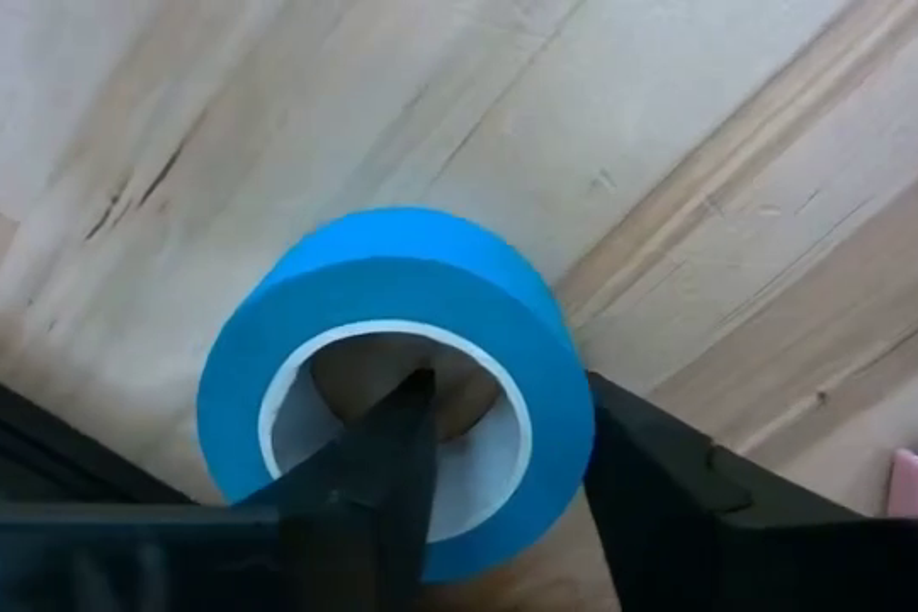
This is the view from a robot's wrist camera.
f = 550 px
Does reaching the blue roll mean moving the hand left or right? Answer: Left.
